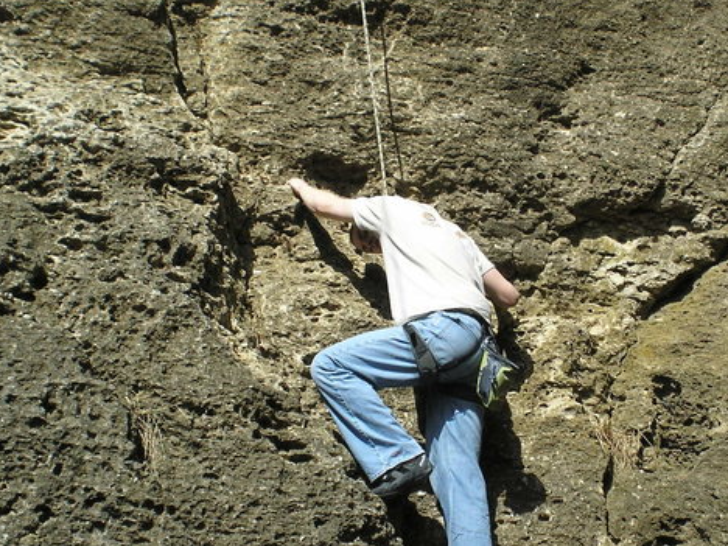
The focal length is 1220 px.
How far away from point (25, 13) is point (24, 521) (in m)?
1.85

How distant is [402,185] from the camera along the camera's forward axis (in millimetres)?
4321

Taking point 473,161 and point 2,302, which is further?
point 473,161

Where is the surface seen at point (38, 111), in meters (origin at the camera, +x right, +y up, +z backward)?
(-1.02, 0.51, -3.86)

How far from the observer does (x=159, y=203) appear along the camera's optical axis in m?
3.82

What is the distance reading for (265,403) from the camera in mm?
3548

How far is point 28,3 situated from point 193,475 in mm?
1799

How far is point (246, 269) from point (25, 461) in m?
1.11

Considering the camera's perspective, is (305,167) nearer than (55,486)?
No

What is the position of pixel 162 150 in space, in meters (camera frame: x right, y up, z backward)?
(-0.64, 0.39, -3.91)

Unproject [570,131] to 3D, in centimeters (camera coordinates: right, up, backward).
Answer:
(75, 52, -445)

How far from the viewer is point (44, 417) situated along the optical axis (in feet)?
10.7

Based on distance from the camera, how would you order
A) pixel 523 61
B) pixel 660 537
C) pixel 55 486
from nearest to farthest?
pixel 55 486 → pixel 660 537 → pixel 523 61

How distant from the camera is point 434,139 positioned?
4.35 m

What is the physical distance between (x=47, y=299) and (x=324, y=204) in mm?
1007

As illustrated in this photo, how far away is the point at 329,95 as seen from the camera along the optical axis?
4.38m

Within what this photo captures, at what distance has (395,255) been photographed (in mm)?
3854

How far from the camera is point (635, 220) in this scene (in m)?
4.39

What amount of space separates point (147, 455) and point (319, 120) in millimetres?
1479

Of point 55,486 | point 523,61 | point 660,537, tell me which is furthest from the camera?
point 523,61

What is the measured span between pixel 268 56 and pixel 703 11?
1681 mm

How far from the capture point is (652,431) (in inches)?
156
